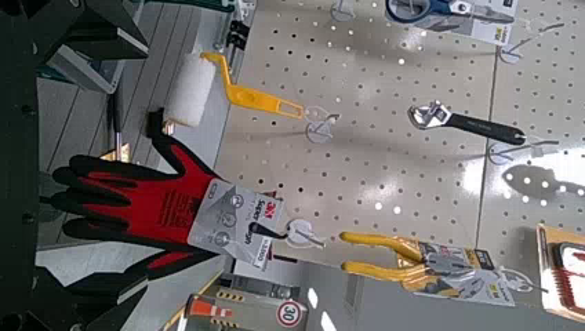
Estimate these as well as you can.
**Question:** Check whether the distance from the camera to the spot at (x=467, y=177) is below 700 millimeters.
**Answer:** yes

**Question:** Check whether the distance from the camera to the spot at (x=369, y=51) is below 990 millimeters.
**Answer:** yes

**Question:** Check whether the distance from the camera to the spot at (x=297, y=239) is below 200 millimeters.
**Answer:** no

